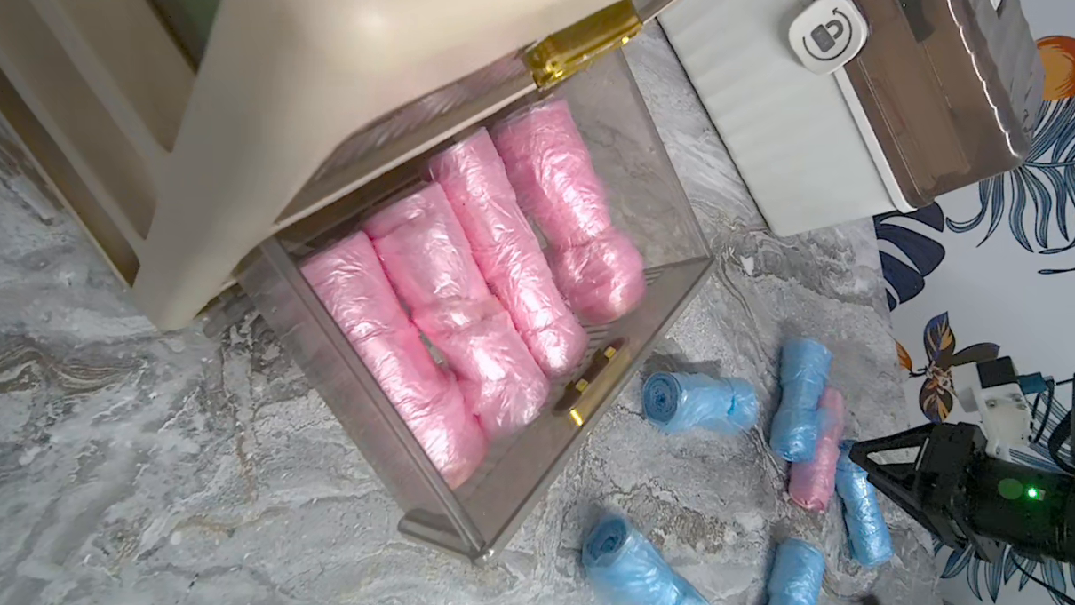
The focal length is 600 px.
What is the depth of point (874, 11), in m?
0.45
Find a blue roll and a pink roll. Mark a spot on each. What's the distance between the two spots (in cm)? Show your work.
Blue roll: at (649, 596), depth ≈ 38.2 cm
Pink roll: at (347, 278), depth ≈ 21.7 cm
Offset in the image plane ≈ 22.6 cm
Depth offset = 38.2 - 21.7 = 16.5 cm
Straight-line distance = √(offset in the image plane² + depth offset²) = √(22.6² + 16.5²) = 28.0 cm
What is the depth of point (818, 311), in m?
0.65
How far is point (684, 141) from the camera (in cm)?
54.5
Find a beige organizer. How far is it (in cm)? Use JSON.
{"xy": [235, 0], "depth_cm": 8.5}
